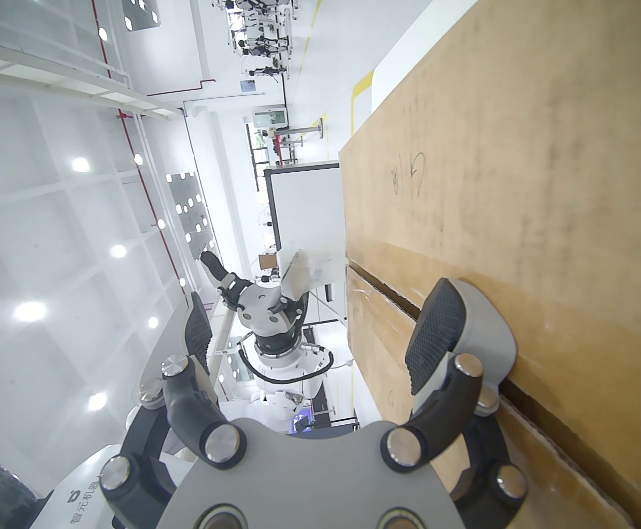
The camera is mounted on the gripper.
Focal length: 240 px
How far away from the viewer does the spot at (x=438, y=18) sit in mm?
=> Around 312 mm
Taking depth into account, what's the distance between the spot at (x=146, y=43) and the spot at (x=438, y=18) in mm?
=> Around 6466 mm
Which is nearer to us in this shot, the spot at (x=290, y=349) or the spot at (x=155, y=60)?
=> The spot at (x=290, y=349)
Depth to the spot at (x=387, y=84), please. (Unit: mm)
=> Around 500 mm
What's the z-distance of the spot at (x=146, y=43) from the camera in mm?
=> Around 4186 mm
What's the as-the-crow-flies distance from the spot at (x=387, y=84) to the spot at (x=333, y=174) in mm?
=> Around 428 mm
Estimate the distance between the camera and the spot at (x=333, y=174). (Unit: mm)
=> Around 916 mm
